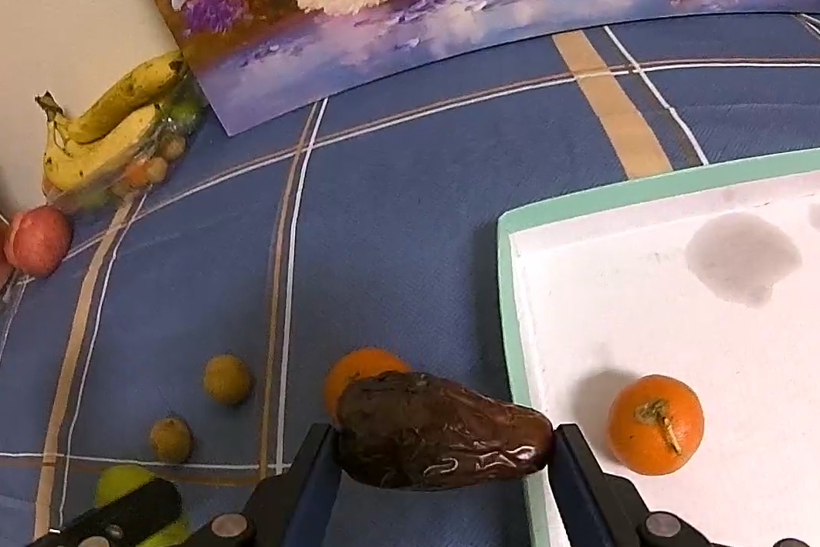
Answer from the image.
Prompt: Printed on a clear overhead transparency and flipped over, which side of the orange located at (655, 432) would the wrinkled brown date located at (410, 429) show up on, right or left?
Response: right

Prompt: The gripper is over the wrinkled brown date and must go to the orange located at (655, 432). Which way across the image should it move, right or left?
Response: right

